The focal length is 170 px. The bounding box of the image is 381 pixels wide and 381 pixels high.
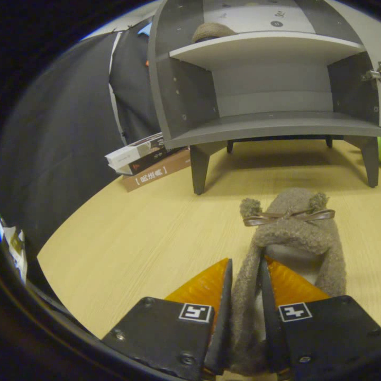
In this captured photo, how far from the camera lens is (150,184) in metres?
0.494

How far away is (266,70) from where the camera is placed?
0.336 metres

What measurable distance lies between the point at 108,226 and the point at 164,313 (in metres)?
0.348

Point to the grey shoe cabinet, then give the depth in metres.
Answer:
[271,124], 0.217 metres

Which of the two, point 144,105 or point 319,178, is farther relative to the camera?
point 144,105

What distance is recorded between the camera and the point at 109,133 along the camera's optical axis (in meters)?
0.909

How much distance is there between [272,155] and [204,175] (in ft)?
0.723

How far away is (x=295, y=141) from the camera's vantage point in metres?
0.494

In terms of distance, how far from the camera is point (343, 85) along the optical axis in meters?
0.206

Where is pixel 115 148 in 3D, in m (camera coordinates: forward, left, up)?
(0.965, 0.474, 0.285)

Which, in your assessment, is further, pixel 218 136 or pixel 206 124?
pixel 206 124

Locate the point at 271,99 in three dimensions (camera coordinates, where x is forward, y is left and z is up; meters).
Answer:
(0.384, -0.202, 0.300)

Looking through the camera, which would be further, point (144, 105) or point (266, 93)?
point (144, 105)

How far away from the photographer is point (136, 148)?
18.60 inches

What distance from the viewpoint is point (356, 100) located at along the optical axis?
0.178 meters

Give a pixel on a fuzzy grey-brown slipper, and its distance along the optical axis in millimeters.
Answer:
(295, 232), 112 millimeters

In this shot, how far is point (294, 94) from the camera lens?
0.345 meters

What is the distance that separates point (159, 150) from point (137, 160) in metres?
0.077

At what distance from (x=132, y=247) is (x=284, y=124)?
1.070ft
